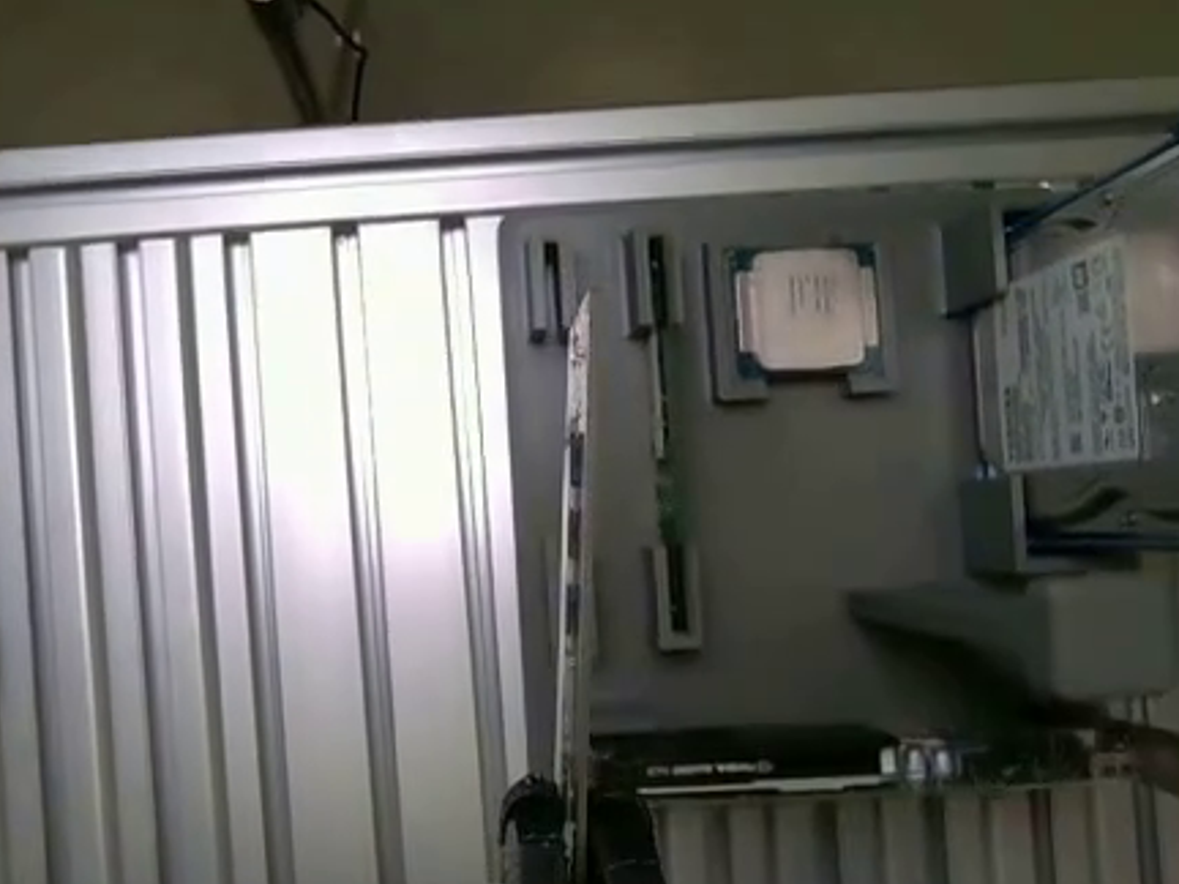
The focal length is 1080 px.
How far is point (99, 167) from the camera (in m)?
0.385
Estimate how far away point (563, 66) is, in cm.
130.0
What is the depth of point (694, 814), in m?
0.388
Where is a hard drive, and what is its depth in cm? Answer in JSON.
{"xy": [1133, 350], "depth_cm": 28.5}
